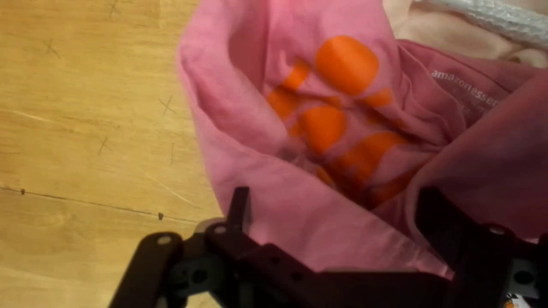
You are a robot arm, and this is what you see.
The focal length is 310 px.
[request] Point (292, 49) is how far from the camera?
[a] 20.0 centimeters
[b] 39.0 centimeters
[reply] a
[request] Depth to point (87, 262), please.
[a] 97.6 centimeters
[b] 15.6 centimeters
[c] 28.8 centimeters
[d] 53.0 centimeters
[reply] c
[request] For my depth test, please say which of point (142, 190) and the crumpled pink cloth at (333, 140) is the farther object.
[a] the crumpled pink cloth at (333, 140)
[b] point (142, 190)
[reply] b
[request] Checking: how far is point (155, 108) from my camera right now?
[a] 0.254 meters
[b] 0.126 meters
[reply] a
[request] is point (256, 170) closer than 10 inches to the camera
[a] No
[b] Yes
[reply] b
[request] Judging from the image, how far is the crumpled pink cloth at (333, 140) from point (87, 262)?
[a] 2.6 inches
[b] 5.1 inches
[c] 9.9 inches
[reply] c
